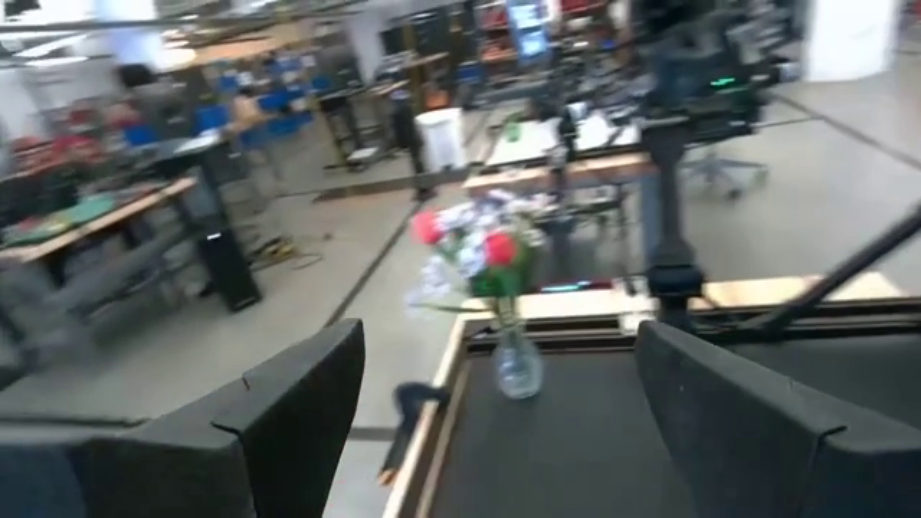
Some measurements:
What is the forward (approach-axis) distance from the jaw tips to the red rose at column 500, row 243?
43.4 cm or so.

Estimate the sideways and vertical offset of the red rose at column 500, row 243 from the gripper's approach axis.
Go 3.2 cm to the right and 11.3 cm down.

